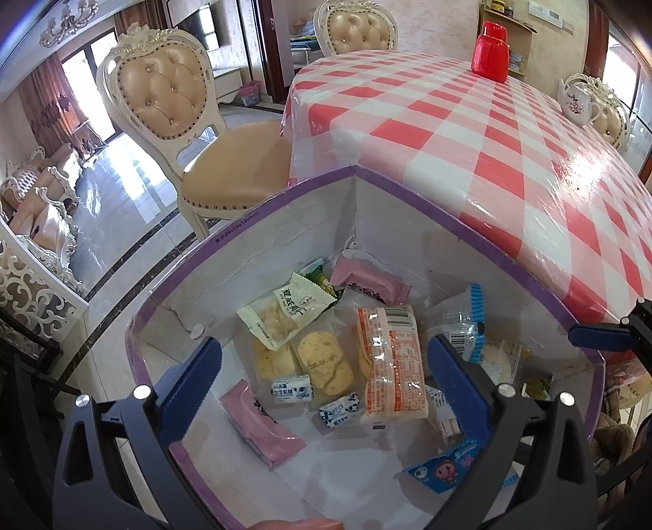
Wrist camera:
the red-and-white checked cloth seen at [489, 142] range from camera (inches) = 9
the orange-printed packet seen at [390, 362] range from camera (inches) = 7
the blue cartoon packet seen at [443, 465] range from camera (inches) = 5
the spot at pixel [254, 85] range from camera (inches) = 87
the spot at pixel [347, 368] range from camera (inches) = 8
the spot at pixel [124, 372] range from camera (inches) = 32
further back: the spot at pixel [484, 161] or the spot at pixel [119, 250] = spot at pixel [119, 250]
